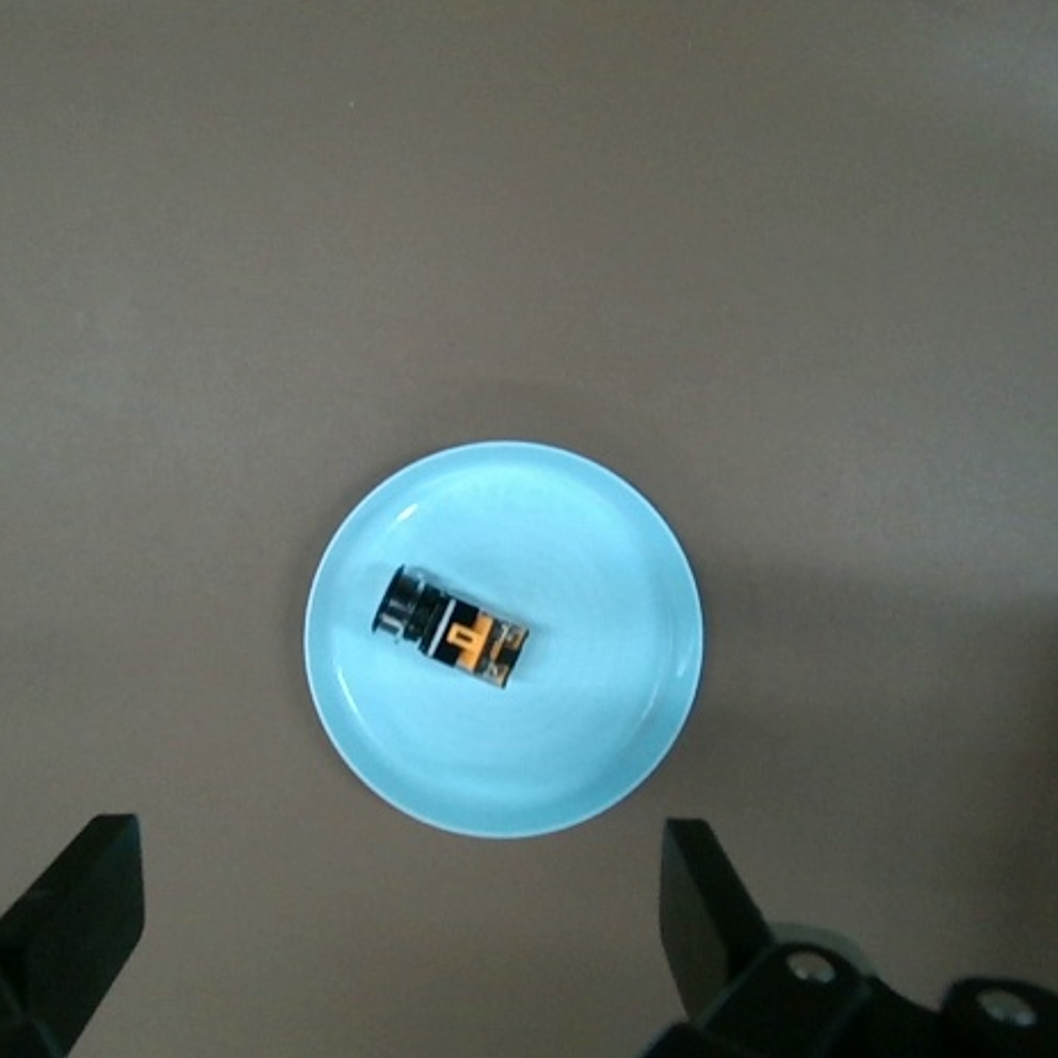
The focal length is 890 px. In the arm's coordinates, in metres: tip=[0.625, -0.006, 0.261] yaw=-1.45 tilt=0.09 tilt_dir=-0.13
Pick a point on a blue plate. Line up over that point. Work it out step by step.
Blue plate: pixel (523, 527)
Going straight down, the gripper lands at: (425, 658)
Error right in the image ~ 0.048 m
Error up in the image ~ 0.063 m
Image right, in the arm's axes = (cos(yaw), sin(yaw)) = (cos(-1.45), sin(-1.45)) = (0.121, -0.993)
Image up, in the arm's axes = (-sin(yaw), cos(yaw)) = (0.993, 0.121)
Move = error right * image right + error up * image up = 0.048 * (0.121, -0.993) + 0.063 * (0.993, 0.121) = (0.068, -0.040) m
Target = tip + move = (0.625, -0.006) + (0.068, -0.040) = (0.693, -0.046) m
Distance to move = sqrt(0.068**2 + (-0.040)**2) = 0.079 m
Already lined up (within 0.02 m)? 0.079 >= 0.02, so no
